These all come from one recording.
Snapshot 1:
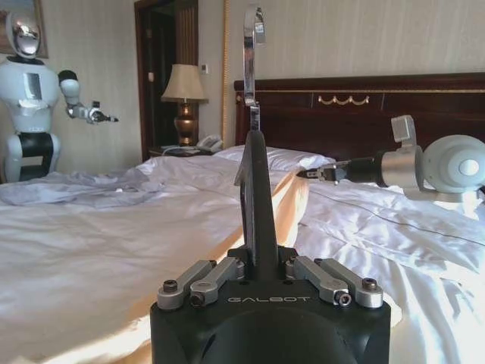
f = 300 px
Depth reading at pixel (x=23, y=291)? around 0.61 metres
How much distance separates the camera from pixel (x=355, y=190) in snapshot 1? around 1.22 metres
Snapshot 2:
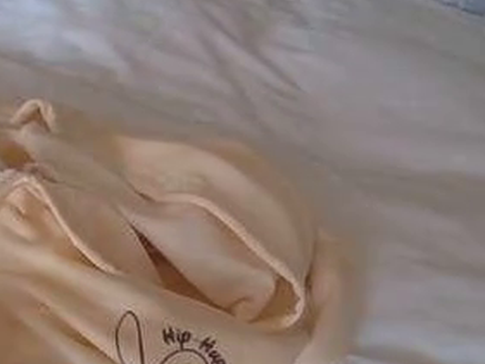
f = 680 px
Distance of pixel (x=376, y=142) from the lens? around 0.59 metres
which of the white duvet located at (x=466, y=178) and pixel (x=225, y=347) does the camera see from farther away the white duvet located at (x=466, y=178)
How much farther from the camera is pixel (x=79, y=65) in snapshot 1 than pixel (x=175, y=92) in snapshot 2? 2.60 metres
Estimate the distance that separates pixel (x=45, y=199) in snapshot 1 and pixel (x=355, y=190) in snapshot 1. around 1.23 metres
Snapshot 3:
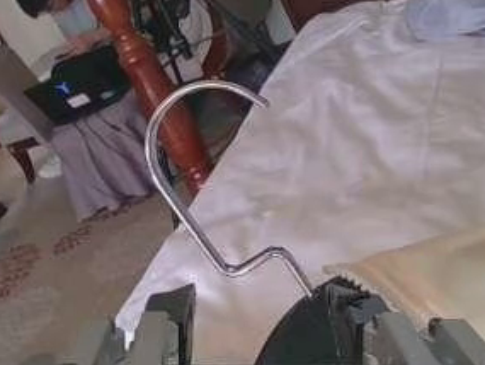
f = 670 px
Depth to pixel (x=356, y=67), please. around 1.34 metres
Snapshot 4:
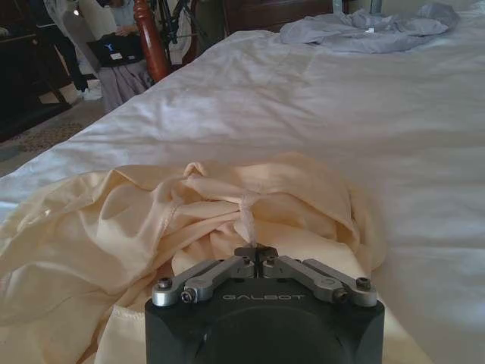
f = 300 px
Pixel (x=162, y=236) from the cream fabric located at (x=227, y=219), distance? around 0.06 metres
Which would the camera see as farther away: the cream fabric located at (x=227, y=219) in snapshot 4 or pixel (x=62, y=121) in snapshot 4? pixel (x=62, y=121) in snapshot 4
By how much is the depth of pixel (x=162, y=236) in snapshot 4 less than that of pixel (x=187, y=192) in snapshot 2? 0.08 metres
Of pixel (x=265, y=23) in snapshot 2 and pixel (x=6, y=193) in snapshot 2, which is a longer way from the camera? pixel (x=265, y=23) in snapshot 2
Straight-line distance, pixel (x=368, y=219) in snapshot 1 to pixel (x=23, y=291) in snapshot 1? around 0.97 metres
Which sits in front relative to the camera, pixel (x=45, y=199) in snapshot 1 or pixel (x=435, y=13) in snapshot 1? pixel (x=45, y=199) in snapshot 1
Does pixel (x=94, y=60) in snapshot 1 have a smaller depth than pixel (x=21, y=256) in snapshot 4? no
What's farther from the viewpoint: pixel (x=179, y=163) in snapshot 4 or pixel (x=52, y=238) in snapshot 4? pixel (x=179, y=163) in snapshot 4
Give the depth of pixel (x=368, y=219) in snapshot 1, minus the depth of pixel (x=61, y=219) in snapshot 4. 0.70 metres
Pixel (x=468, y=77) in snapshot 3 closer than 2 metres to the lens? yes
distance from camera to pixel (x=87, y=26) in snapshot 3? around 3.35 metres
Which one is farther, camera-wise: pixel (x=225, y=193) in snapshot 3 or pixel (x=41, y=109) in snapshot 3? pixel (x=41, y=109) in snapshot 3
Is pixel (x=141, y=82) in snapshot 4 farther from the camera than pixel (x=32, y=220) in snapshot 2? yes
